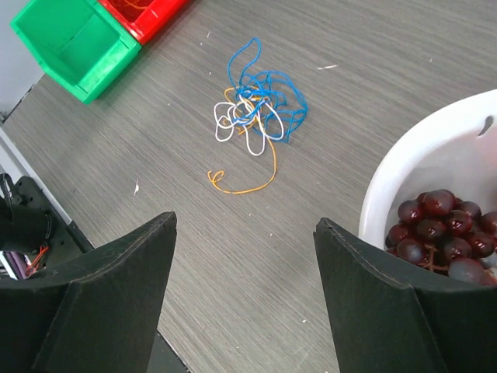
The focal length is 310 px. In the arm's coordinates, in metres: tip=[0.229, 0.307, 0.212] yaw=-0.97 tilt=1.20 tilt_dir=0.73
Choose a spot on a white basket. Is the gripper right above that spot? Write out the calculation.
White basket: pixel (443, 153)
Spot straight below the gripper: (303, 255)
Error right in the image ≈ 0.109 m
Error up in the image ≈ 0.050 m
Image right, in the arm's axes = (cos(yaw), sin(yaw)) = (cos(-0.97), sin(-0.97)) = (0.565, -0.825)
Image up, in the arm's axes = (-sin(yaw), cos(yaw)) = (0.825, 0.565)
Move = error right × image right + error up × image up = 0.109 × (0.565, -0.825) + 0.050 × (0.825, 0.565) = (0.103, -0.062) m
New position = tip + move = (0.229, 0.307) + (0.103, -0.062) = (0.332, 0.245) m
Length of the move = √(0.103² + (-0.062)²) = 0.120 m
Lined up (within 0.02 m)? 0.120 ≥ 0.02, so no
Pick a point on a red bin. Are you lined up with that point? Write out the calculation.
Red bin: pixel (142, 17)
Spot straight below the gripper: (303, 255)
Error right in the image ≈ -0.202 m
Error up in the image ≈ 0.330 m
Image right, in the arm's axes = (cos(yaw), sin(yaw)) = (cos(-0.97), sin(-0.97)) = (0.565, -0.825)
Image up, in the arm's axes = (-sin(yaw), cos(yaw)) = (0.825, 0.565)
Move = error right × image right + error up × image up = -0.202 × (0.565, -0.825) + 0.330 × (0.825, 0.565) = (0.158, 0.353) m
New position = tip + move = (0.229, 0.307) + (0.158, 0.353) = (0.387, 0.660) m
Length of the move = √(0.158² + 0.353²) = 0.387 m
Lined up (within 0.02 m)? 0.387 ≥ 0.02, so no
